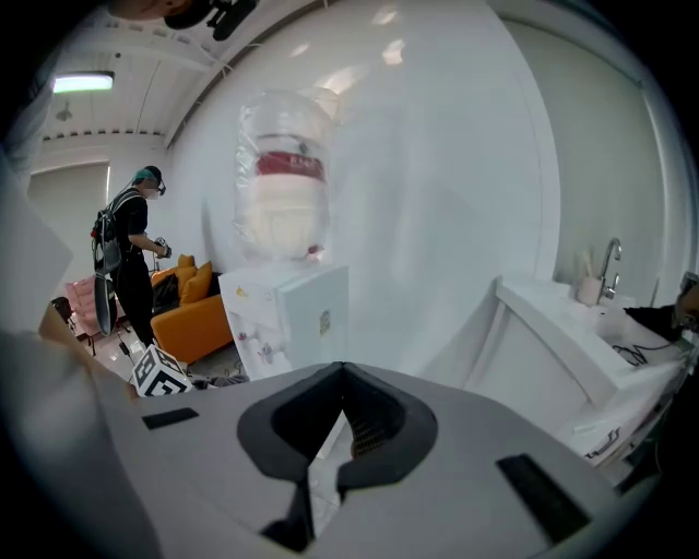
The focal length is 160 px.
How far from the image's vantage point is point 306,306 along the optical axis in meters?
0.342

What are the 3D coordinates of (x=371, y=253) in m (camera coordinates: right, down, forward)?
(0.087, -0.105, 0.625)

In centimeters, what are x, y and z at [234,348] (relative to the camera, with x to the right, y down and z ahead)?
(-91.8, 54.1, 111.4)

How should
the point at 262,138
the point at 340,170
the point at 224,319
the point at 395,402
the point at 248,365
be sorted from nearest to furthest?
the point at 395,402 < the point at 262,138 < the point at 248,365 < the point at 340,170 < the point at 224,319

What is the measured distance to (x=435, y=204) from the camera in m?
0.493

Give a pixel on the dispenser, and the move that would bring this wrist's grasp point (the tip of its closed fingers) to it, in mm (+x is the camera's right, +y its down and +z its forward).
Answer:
[288,317], offset (-108, 16, 196)

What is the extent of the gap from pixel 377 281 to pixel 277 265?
0.385m

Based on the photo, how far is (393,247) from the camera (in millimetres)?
587

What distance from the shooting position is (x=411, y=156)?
0.476 m

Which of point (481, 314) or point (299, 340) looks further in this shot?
point (481, 314)

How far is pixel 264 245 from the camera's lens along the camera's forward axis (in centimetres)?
35.1

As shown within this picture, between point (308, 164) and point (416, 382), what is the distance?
42.3cm

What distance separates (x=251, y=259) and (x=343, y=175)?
0.469 meters

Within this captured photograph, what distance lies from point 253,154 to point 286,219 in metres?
0.167

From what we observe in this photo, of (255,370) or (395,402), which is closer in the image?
(395,402)

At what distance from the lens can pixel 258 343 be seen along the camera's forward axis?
448 mm

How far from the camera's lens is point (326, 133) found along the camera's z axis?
12.85 inches

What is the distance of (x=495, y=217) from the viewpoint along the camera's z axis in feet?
1.373
